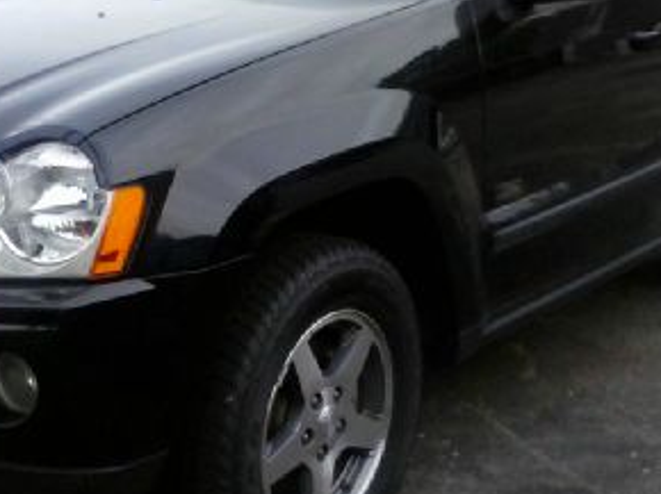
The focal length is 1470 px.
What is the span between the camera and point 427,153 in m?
3.42

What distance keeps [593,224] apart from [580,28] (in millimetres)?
557

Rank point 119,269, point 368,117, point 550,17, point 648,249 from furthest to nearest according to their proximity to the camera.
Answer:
point 648,249 > point 550,17 > point 368,117 > point 119,269

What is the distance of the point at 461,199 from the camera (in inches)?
140

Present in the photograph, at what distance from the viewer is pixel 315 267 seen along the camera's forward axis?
3096 mm

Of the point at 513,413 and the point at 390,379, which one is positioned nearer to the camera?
the point at 390,379

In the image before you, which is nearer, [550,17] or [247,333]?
[247,333]

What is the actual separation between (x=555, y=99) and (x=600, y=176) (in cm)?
38

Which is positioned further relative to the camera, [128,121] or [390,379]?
[390,379]

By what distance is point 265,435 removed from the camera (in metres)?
3.04

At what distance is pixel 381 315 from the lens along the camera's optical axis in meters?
3.35

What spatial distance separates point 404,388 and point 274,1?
39.2 inches

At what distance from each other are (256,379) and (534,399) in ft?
5.64

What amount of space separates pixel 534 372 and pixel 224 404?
2.00 metres

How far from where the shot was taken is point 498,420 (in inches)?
170

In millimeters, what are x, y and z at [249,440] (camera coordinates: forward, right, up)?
(2956, -163, -390)

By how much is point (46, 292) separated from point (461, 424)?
74.7 inches

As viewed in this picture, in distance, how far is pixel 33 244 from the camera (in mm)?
2713

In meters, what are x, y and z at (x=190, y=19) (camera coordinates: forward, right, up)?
(3.41, -0.33, 0.53)

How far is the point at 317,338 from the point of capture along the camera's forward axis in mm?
3280

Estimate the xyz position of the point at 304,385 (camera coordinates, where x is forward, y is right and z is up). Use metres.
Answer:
(3.18, -0.06, -0.30)

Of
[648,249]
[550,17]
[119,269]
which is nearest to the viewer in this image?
[119,269]

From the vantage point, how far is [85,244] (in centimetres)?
271
